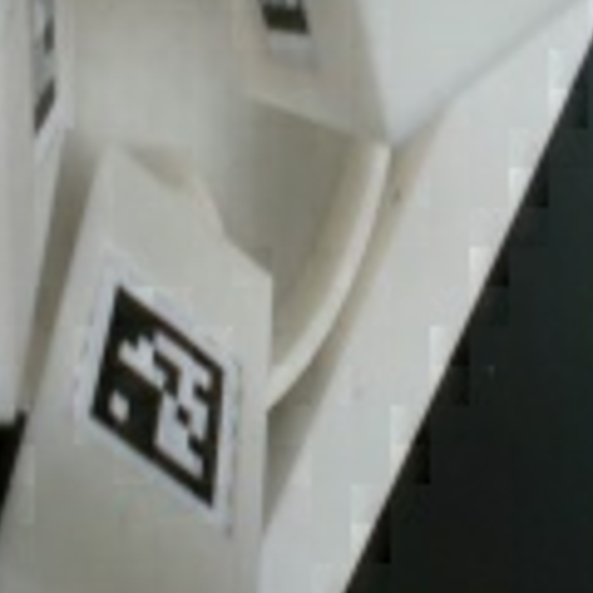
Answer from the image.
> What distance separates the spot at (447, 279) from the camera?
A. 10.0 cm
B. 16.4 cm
B
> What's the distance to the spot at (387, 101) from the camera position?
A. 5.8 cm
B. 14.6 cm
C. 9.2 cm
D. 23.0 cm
C
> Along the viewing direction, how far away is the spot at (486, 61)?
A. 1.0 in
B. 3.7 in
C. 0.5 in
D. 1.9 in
B
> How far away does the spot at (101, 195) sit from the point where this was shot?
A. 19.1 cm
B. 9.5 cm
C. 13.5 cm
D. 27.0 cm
C
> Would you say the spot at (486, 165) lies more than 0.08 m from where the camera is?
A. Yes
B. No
A
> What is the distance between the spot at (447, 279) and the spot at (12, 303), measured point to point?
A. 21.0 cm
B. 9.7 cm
B
